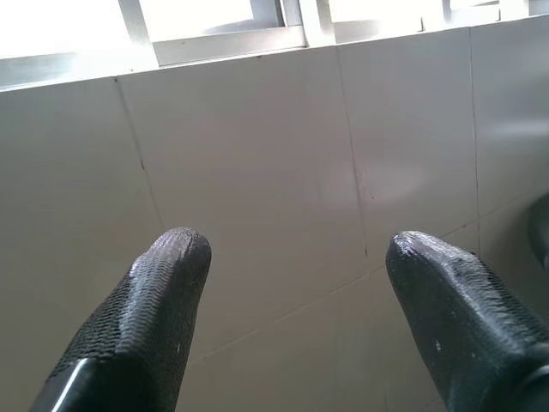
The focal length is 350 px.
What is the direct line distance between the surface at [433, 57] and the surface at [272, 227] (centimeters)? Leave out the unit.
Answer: 26.2
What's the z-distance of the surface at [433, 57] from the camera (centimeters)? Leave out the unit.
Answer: 38.5
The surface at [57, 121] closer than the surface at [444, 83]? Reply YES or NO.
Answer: YES
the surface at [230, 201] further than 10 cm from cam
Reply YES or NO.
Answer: YES
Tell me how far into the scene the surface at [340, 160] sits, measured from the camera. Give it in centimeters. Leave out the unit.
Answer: 35.2
